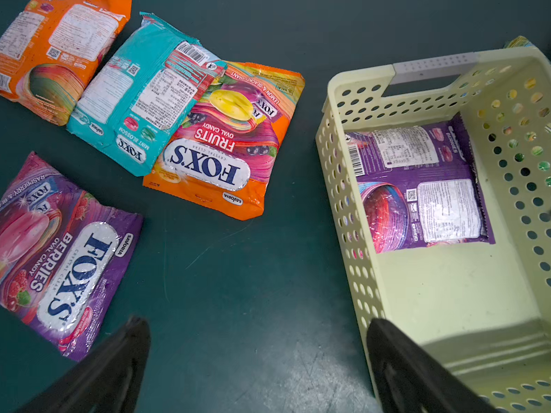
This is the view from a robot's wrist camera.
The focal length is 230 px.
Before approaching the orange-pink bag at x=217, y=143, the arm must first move 1.7 inches left and 1.0 inches up.
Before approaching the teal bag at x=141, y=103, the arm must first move 5.0 inches left and 2.4 inches up.
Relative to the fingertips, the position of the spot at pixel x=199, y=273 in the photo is higher.
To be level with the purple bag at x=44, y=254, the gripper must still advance 4.3 inches.
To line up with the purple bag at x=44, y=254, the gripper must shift left.
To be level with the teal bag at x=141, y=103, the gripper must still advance 8.2 inches.
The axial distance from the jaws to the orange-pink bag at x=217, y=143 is 7.4 inches.
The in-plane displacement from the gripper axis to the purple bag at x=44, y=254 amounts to 7.9 inches left and 2.1 inches down.
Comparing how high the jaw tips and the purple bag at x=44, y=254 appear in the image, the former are lower.
